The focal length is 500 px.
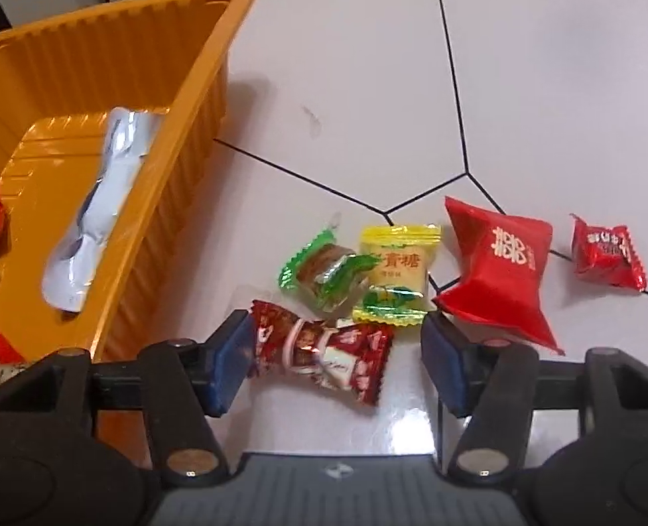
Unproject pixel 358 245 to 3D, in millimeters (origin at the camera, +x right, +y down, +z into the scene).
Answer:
(15, -8, 211)

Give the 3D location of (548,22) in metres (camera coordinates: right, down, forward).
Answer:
(0.151, -0.156, 0.276)

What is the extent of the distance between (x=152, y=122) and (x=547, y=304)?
0.684 feet

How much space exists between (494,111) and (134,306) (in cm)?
19.8

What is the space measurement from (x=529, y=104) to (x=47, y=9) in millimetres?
1274

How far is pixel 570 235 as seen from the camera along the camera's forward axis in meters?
0.195

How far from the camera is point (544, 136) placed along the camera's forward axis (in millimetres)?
225

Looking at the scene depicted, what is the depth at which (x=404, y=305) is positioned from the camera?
180mm

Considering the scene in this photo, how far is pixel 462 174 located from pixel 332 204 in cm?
6.3

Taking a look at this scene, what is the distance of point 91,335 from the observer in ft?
0.417

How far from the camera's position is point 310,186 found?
0.233 metres

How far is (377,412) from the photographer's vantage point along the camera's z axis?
173 millimetres

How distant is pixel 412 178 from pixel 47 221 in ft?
0.655

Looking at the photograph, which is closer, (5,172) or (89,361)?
(89,361)

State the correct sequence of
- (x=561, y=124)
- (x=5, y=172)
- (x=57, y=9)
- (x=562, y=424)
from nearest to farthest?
(x=562, y=424) → (x=561, y=124) → (x=5, y=172) → (x=57, y=9)

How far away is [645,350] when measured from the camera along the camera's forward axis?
0.532ft

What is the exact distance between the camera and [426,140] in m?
0.237

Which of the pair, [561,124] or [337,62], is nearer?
[561,124]

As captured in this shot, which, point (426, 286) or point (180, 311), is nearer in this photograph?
point (426, 286)

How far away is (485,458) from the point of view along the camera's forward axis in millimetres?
64

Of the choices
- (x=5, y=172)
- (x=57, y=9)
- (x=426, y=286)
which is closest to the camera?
(x=426, y=286)

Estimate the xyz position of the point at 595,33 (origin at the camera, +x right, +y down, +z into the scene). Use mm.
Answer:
(180, -146, 264)

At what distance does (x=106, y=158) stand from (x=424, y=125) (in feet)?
0.533
